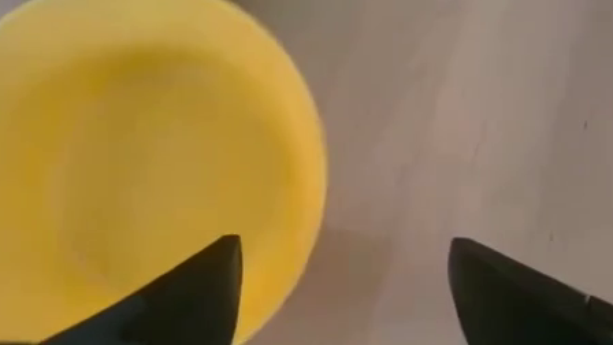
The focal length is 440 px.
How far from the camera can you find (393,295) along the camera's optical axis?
0.133 metres

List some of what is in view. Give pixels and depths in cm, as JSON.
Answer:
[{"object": "plain yellow bowl", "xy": [121, 151], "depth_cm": 13.8}]

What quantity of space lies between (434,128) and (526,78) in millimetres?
34

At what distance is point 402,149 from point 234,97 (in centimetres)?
5.5

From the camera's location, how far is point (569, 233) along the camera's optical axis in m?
0.137

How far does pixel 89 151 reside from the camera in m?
0.137

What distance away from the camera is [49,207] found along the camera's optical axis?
13.4cm

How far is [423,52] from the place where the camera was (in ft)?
0.471

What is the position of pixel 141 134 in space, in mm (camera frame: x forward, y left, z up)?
(138, 51, 12)

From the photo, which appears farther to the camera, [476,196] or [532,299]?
[476,196]

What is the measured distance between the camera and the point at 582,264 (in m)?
0.137

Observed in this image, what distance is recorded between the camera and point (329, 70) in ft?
0.465

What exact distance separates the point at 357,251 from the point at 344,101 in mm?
47

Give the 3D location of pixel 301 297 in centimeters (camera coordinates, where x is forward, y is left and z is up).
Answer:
(13.3, 0.1, -3.8)

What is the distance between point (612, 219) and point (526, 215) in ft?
0.090

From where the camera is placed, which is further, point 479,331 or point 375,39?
point 375,39

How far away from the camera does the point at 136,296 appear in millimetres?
70
